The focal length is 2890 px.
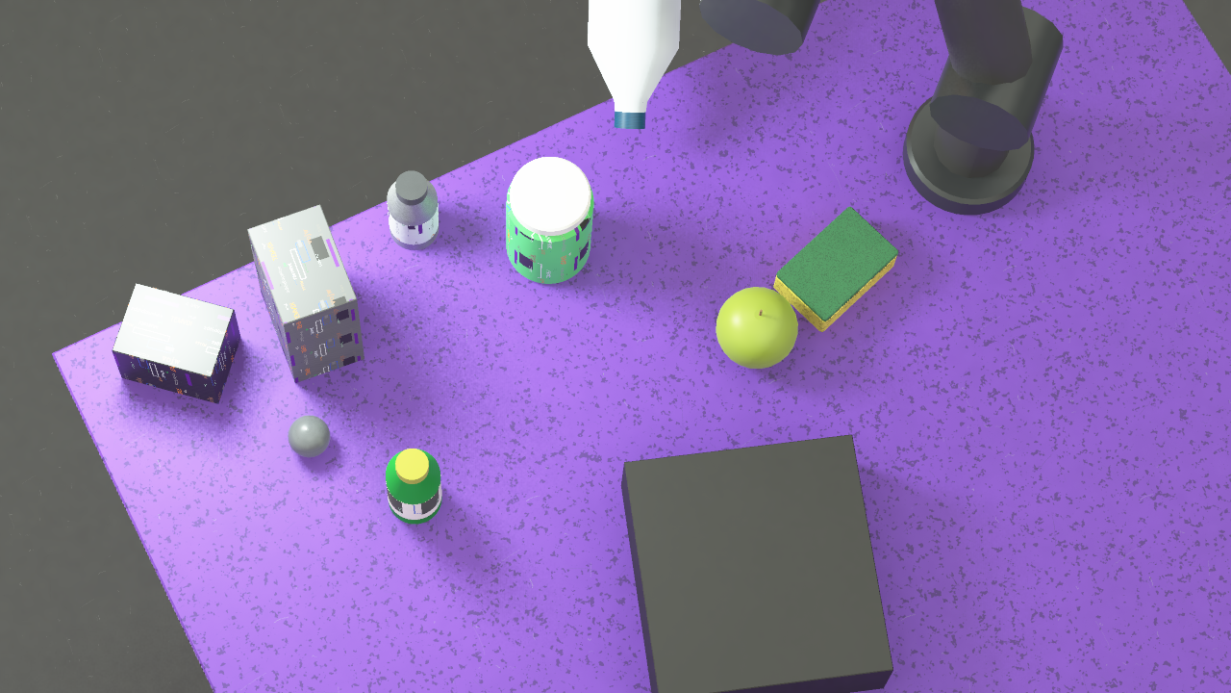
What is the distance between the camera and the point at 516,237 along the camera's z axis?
271.7 centimetres

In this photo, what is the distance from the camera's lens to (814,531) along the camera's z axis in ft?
8.683

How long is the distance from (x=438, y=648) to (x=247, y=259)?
1.117 meters

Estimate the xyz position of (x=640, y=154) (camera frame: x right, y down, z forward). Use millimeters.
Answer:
(25, -189, 2849)

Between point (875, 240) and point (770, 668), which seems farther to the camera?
point (875, 240)

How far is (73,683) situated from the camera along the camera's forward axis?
136.96 inches

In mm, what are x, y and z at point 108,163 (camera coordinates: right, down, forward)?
(-652, -235, 3712)

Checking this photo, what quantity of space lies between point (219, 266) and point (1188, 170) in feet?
4.397

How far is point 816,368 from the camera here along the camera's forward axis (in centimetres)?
278.0

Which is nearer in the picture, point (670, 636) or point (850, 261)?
point (670, 636)

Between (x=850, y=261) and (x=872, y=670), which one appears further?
(x=850, y=261)

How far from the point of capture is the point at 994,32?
100.55 inches

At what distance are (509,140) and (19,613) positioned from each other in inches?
34.07

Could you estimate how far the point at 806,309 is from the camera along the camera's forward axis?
2.776m

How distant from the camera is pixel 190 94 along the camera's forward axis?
3749mm

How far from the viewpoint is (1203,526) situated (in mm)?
2741

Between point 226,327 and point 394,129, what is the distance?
1.090 meters
